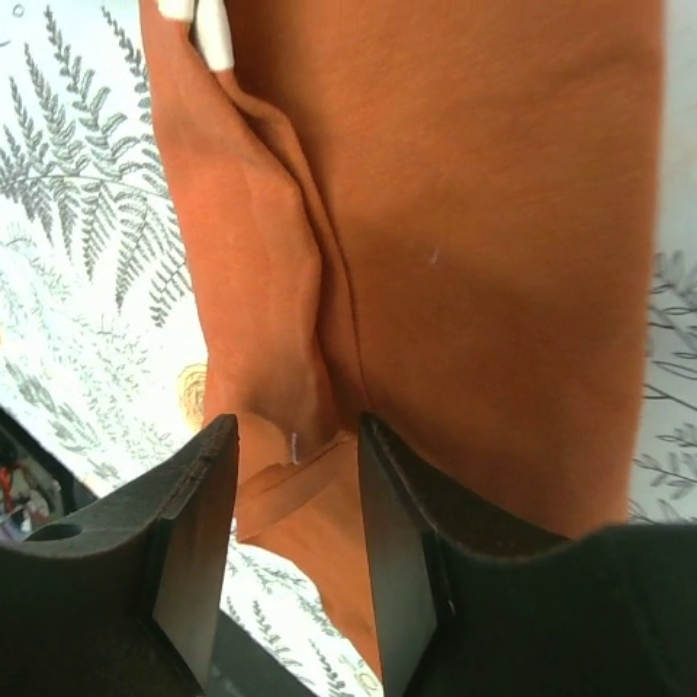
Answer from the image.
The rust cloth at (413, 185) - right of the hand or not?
Yes

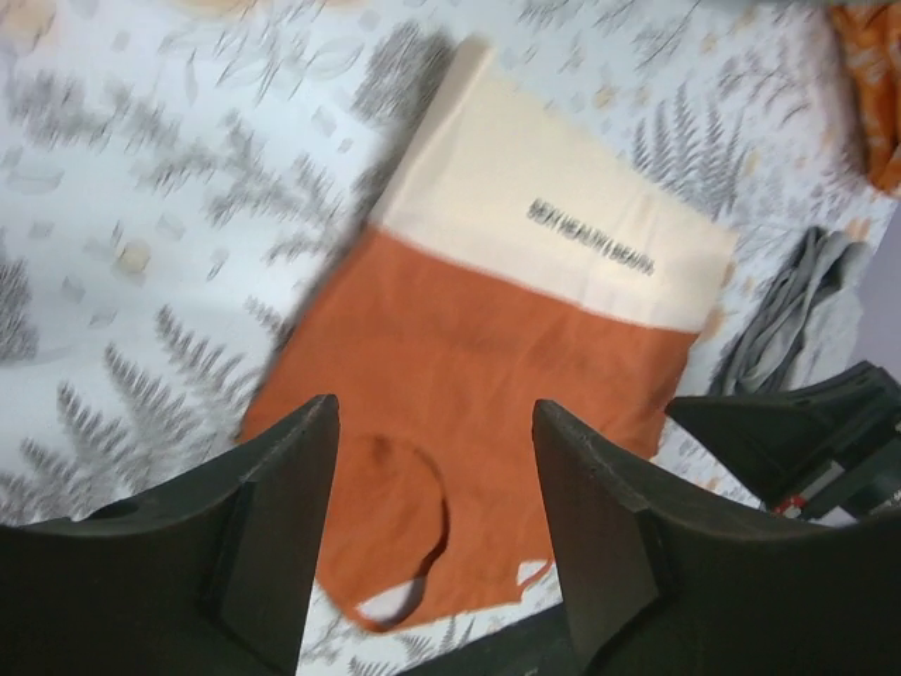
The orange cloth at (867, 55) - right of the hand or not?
Yes

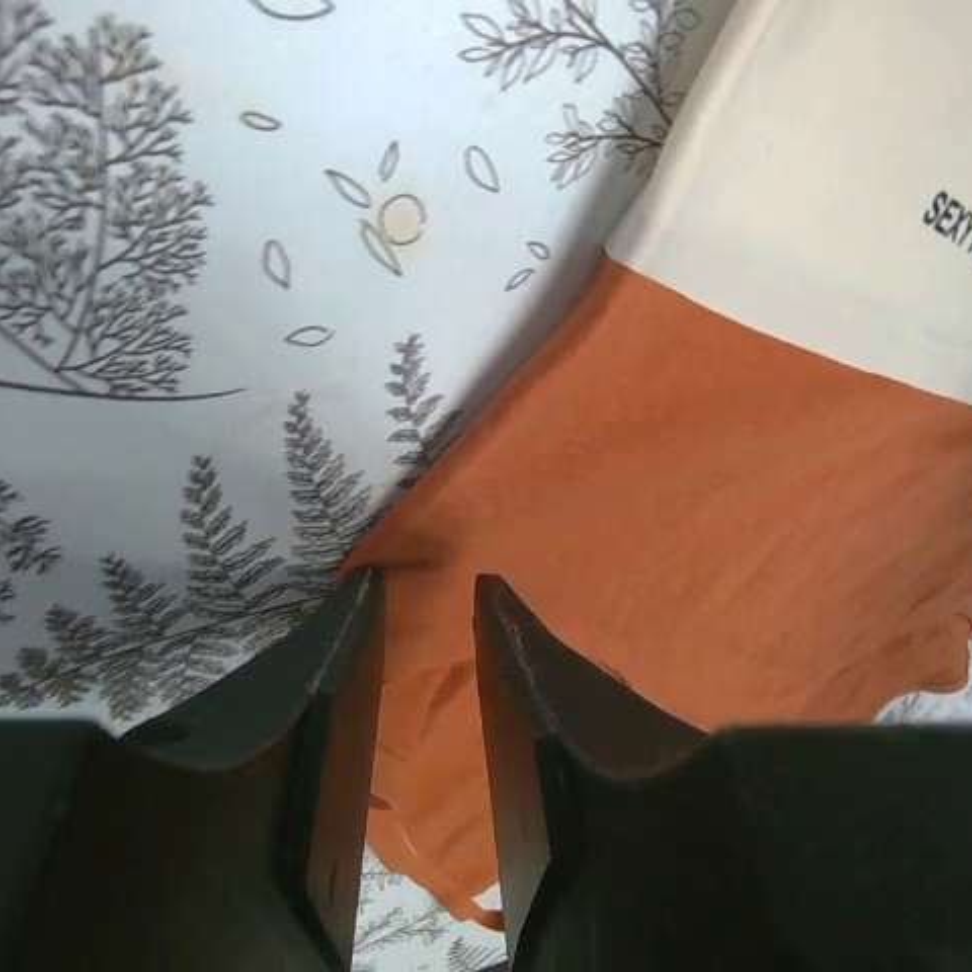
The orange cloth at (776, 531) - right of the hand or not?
Yes

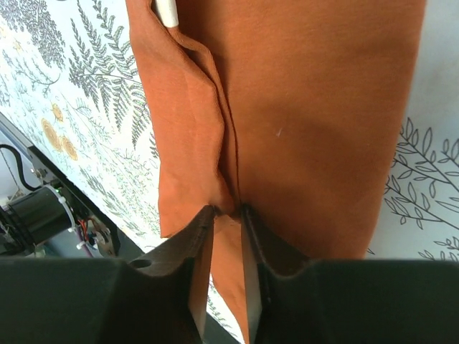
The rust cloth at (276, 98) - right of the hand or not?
Yes

